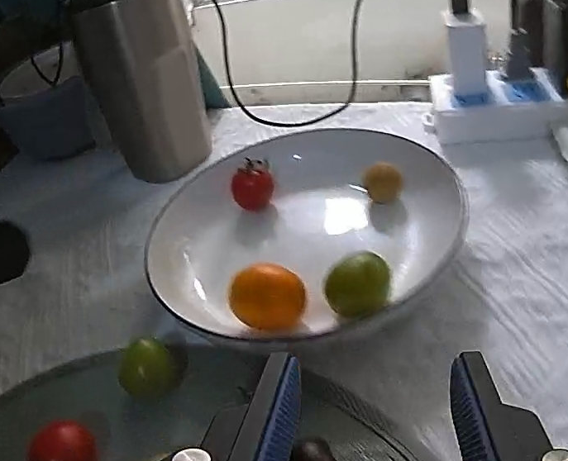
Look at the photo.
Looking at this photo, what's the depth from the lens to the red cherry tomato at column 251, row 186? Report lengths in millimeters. ~314 mm
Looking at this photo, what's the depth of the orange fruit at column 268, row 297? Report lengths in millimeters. ~230 mm
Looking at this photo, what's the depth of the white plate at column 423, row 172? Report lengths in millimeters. ~291 mm
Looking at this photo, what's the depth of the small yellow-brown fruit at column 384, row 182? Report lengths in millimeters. ~292 mm
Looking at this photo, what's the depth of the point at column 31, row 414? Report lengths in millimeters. ~240 mm
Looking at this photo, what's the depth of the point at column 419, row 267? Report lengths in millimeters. ~247 mm
